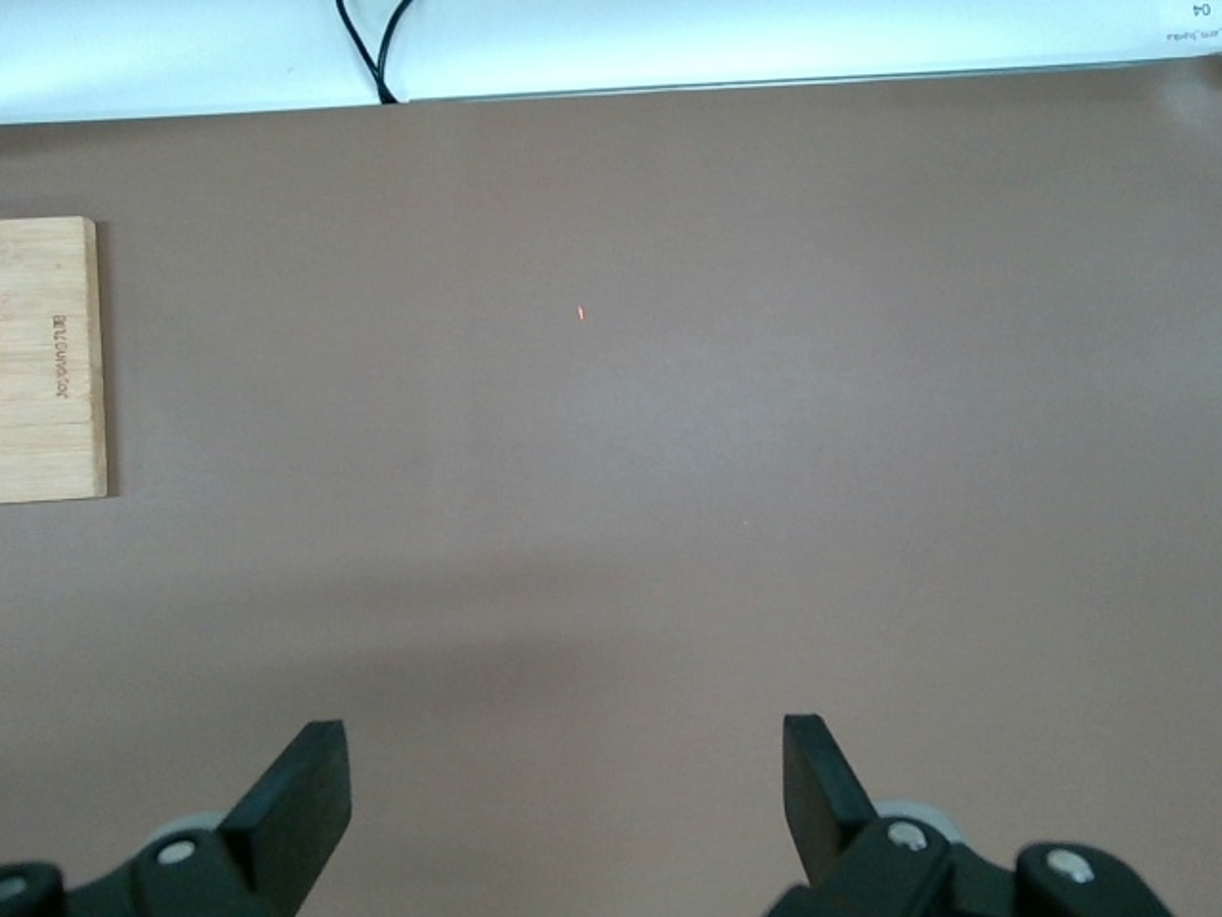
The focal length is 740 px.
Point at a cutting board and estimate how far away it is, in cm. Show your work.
Position in the image: (48, 362)
Endpoints: (54, 218), (54, 499)
Apparent size = 499 - 218 = 281 px
Actual size ≈ 23.7 cm
Depth = focal length · actual size / apparent size = 740 · 23.7 / 281 = 62.4 cm
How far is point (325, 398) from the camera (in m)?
0.637
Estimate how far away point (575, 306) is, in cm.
64.4
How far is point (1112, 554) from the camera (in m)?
0.649
